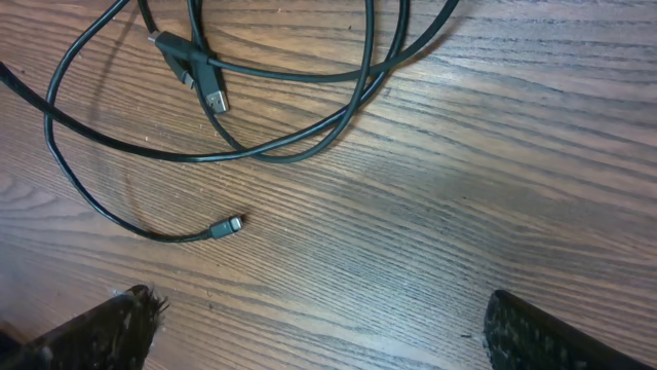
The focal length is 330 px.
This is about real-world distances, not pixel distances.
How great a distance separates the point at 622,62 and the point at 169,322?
337mm

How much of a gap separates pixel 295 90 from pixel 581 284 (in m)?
0.179

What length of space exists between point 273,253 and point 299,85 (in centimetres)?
11.0

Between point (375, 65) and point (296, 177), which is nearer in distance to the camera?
point (375, 65)

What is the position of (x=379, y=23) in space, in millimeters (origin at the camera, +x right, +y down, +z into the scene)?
(28, -83, 171)

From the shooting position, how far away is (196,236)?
0.245 m

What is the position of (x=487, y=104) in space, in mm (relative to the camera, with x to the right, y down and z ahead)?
(78, -38, 160)

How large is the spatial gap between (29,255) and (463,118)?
0.431 metres

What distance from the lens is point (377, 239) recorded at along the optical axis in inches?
7.68

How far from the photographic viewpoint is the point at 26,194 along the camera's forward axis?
32.4 centimetres

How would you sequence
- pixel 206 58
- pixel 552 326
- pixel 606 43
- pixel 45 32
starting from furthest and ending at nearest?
pixel 45 32
pixel 206 58
pixel 606 43
pixel 552 326

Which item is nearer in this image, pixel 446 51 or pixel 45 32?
pixel 446 51

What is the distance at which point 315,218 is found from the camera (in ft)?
0.682

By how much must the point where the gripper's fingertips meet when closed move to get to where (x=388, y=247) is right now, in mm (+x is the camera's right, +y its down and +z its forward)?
(37, 2, 99)

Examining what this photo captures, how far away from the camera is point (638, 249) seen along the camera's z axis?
0.149 m

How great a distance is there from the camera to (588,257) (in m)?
0.156

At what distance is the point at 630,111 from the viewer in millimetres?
140

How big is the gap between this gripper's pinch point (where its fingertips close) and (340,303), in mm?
126

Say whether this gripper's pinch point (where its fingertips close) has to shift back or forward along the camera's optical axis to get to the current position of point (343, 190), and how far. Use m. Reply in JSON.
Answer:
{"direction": "forward", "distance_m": 0.102}

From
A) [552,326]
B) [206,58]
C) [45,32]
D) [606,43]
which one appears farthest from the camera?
[45,32]

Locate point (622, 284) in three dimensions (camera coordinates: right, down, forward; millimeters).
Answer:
(138, 47, 153)

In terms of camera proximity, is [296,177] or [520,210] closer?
[520,210]

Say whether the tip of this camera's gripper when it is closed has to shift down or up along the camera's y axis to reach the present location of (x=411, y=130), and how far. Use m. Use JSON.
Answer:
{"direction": "up", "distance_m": 0.063}

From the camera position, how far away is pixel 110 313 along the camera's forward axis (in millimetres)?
75

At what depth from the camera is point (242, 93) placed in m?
0.210

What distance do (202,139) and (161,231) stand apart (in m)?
0.088

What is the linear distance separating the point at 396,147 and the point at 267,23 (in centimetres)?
10.5
